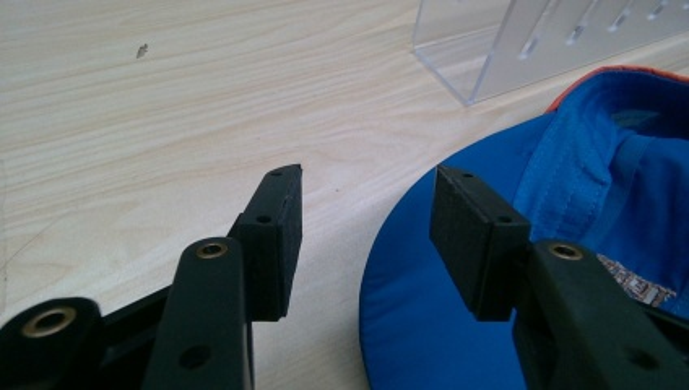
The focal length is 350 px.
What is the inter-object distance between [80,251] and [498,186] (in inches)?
7.14

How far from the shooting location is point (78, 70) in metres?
0.22

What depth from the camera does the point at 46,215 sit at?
162mm

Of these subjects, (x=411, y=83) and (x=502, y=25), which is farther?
(x=411, y=83)

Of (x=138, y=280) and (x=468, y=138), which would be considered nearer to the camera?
(x=138, y=280)

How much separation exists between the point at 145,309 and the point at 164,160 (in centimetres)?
13.6

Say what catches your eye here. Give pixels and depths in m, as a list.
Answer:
- blue brim (423, 309): 0.130 m

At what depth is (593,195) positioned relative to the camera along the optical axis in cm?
14.0

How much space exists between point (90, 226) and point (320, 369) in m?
0.12

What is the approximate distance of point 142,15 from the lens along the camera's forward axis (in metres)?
0.26

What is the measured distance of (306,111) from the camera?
8.26 inches

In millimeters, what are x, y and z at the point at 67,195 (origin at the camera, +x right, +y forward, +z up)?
(-133, 168, 0)

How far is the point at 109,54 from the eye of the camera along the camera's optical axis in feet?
0.76

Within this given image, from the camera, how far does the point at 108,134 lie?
19.2 cm

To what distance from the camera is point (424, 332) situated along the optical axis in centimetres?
12.9

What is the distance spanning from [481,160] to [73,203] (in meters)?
0.19

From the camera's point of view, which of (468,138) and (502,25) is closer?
(502,25)

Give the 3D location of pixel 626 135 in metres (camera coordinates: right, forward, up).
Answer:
(0.134, 0.167, 0.028)
